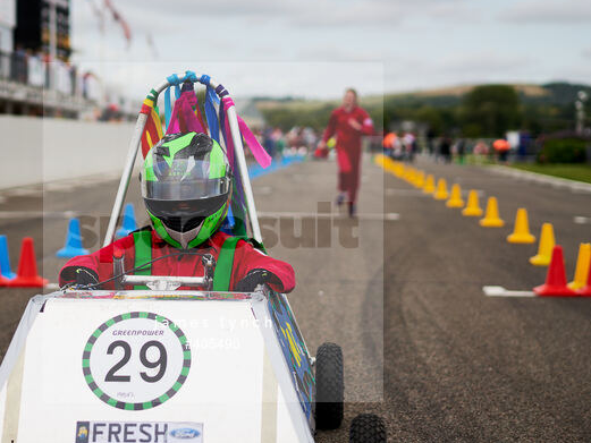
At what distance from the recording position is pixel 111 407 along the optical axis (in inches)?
151

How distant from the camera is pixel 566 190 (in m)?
29.4

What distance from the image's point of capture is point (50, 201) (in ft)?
76.5

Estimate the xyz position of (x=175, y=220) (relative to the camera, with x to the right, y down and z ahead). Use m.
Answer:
(-0.57, -0.01, 4.88)

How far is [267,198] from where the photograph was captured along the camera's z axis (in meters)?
24.2

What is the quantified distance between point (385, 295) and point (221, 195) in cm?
505

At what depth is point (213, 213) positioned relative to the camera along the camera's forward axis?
493 centimetres

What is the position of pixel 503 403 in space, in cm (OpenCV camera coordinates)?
(113, 100, 577)

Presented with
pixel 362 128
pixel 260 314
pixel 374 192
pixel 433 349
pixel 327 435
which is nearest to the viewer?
pixel 260 314

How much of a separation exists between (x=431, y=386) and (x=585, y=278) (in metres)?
4.40

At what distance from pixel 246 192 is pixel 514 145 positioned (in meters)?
63.6

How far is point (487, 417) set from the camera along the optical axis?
5.46m

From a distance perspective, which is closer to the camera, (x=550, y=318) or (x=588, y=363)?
(x=588, y=363)

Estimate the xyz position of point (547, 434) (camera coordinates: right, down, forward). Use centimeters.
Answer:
(123, 105, 519)

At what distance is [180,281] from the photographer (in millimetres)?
4794

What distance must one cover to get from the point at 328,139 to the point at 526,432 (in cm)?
1235

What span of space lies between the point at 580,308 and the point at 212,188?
208 inches

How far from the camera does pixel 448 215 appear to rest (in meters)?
19.9

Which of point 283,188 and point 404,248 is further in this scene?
point 283,188

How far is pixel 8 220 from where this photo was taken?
17217mm

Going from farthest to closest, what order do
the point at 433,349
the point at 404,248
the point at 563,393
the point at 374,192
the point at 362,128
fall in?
the point at 374,192, the point at 362,128, the point at 404,248, the point at 433,349, the point at 563,393

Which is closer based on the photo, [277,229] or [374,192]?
[277,229]

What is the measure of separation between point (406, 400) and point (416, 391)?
233 mm
